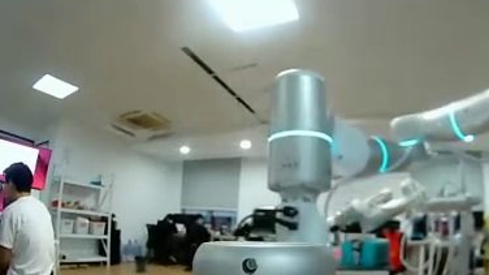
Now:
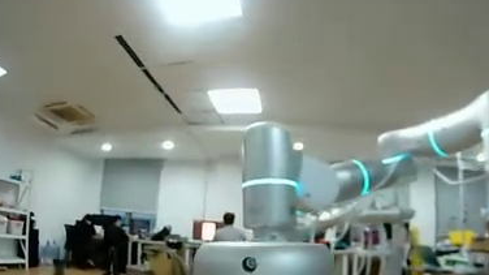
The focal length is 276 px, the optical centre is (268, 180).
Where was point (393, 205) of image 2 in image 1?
[460, 192]
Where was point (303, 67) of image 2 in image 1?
[366, 60]
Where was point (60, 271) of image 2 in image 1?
[142, 267]
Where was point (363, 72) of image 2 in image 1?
[424, 59]
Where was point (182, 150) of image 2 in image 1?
[259, 148]
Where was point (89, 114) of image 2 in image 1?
[164, 120]
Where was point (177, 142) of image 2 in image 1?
[254, 141]
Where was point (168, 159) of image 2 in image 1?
[246, 158]
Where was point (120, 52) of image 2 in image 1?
[188, 62]
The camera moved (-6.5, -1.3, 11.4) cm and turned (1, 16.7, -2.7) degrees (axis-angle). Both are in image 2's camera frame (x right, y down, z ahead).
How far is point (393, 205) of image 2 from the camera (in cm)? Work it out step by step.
In image 1: (460, 192)
Lens distortion: too large to triangulate
Estimated depth ≈ 194.1 cm
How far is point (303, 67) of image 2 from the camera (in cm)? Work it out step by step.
In image 1: (366, 60)
Lens distortion: too large to triangulate
Estimated depth ≈ 262.2 cm
